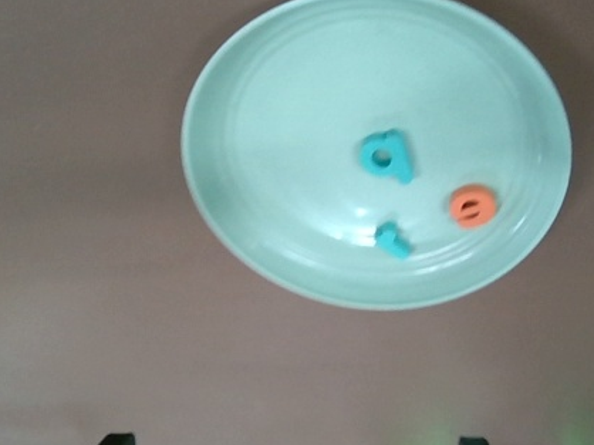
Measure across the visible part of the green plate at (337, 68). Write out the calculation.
Actual span: about 19.2 cm
Opposite edges: (182, 147), (570, 147)
Span in pixels = 570 - 182 = 388 px
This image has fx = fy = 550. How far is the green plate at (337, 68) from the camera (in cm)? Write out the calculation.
Distance from the camera = focal length * actual span / span in pixels = 550 * 19.2 / 388 = 27.2 cm
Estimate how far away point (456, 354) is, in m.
0.421
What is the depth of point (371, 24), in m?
0.248
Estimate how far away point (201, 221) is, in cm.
36.0
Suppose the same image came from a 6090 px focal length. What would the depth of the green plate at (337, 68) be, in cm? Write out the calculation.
Distance from the camera = focal length * actual span / span in pixels = 6090 * 19.2 / 388 = 301.4 cm
